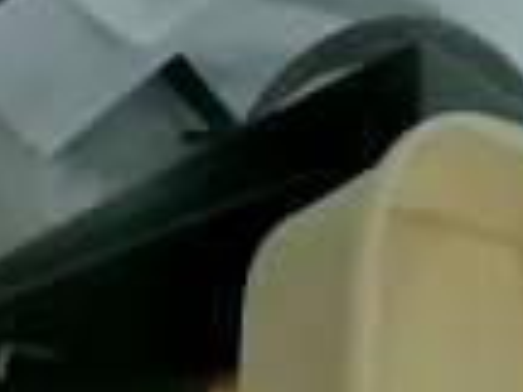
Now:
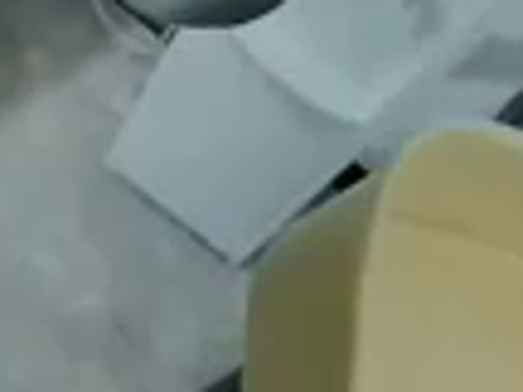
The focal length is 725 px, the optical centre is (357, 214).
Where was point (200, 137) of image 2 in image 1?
[15, 28]
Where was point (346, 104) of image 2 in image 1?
[131, 25]
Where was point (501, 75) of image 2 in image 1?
[316, 7]
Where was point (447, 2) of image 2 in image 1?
out of view
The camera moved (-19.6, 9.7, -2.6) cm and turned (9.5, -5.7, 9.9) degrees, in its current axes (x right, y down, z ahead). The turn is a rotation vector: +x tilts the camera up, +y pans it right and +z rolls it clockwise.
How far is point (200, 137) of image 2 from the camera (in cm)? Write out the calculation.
Same point in image 1: (15, 28)
Lens distortion: too large to triangulate
Depth ≈ 106.5 cm
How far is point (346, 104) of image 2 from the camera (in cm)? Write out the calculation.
Same point in image 1: (131, 25)
Lens distortion: too large to triangulate
Depth ≈ 91.6 cm
